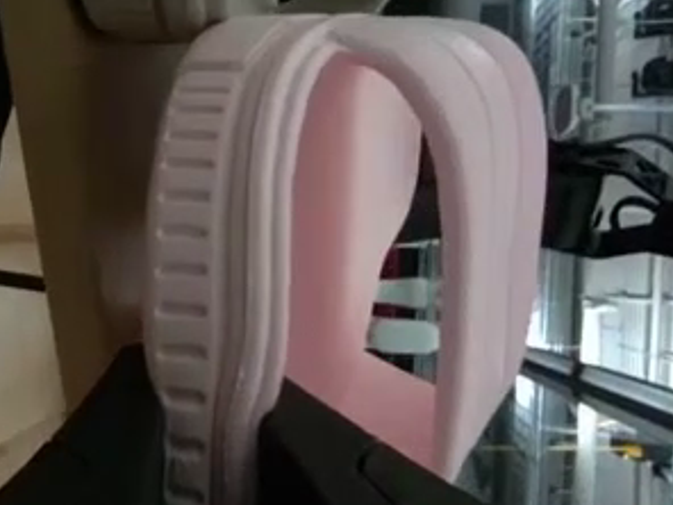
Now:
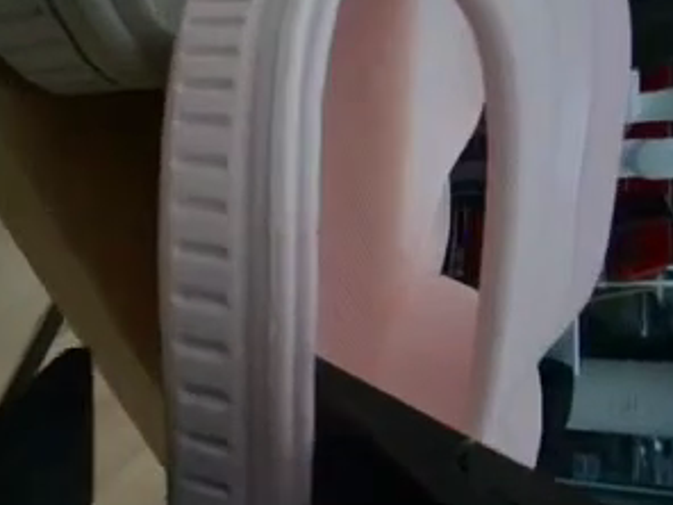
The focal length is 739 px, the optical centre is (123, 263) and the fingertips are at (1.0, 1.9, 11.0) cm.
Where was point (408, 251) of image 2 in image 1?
[352, 325]
